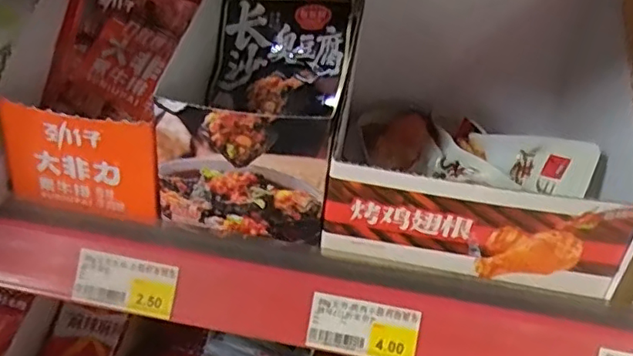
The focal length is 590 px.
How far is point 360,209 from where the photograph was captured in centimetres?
32.5

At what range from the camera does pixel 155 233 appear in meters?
0.351

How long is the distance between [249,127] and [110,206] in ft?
0.354

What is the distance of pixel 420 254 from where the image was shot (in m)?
0.339

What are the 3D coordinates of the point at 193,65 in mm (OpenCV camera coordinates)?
(-75, -69, 355)

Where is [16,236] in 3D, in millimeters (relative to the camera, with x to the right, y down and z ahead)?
(-181, 36, 351)

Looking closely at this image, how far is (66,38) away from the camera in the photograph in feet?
1.238

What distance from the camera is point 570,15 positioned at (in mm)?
415

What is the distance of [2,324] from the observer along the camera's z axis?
0.513m

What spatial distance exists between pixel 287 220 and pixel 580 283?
16.7cm

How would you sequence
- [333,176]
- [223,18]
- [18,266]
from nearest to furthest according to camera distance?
[333,176], [18,266], [223,18]

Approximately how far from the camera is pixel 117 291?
346mm

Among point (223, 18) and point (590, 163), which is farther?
point (223, 18)

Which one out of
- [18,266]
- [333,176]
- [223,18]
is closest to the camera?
[333,176]

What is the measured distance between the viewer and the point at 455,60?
43.7 centimetres

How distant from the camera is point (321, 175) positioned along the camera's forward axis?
1.042ft

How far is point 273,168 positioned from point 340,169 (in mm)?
36

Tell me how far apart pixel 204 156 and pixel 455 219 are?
139 mm

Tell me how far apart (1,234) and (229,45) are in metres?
0.185

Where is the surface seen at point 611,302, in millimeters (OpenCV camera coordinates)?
(163, 69, 334)

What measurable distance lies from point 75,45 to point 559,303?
33.6 cm

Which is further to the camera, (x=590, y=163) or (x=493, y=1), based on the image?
(x=493, y=1)

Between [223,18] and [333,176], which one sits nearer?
[333,176]
